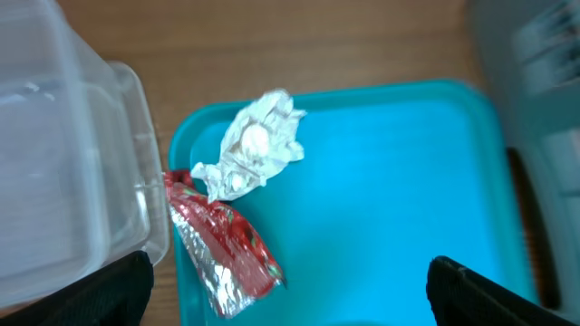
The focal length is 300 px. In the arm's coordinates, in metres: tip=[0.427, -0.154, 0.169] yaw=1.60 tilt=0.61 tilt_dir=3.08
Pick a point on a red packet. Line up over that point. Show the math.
Red packet: at (240, 274)
Where the gripper would land: (277, 229)
Gap right in the picture ≈ -0.029 m
Gap up in the picture ≈ -0.033 m
Picture right, in the arm's axes = (cos(yaw), sin(yaw)) = (cos(1.60), sin(1.60)) = (-0.029, 1.000)
Picture up, in the arm's axes = (-sin(yaw), cos(yaw)) = (-1.000, -0.029)
Move = gap right × picture right + gap up × picture up = -0.029 × (-0.029, 1.000) + (-0.033) × (-1.000, -0.029) = (0.034, -0.028) m
Target = tip + move = (0.427, -0.154) + (0.034, -0.028) = (0.461, -0.182) m
Length of the move = √(0.034² + (-0.028)²) = 0.044 m
Lined up already (within 0.02 m)? 0.044 ≥ 0.02, so no
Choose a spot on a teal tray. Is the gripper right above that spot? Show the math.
Teal tray: at (393, 198)
Where the gripper would land: (277, 229)
Gap right in the picture ≈ 0.111 m
Gap up in the picture ≈ 0.029 m
Picture right, in the arm's axes = (cos(yaw), sin(yaw)) = (cos(1.60), sin(1.60)) = (-0.029, 1.000)
Picture up, in the arm's axes = (-sin(yaw), cos(yaw)) = (-1.000, -0.029)
Move = gap right × picture right + gap up × picture up = 0.111 × (-0.029, 1.000) + 0.029 × (-1.000, -0.029) = (-0.032, 0.110) m
Target = tip + move = (0.427, -0.154) + (-0.032, 0.110) = (0.395, -0.044) m
Length of the move = √((-0.032)² + 0.110²) = 0.115 m
Lined up (within 0.02 m)? 0.115 ≥ 0.02, so no
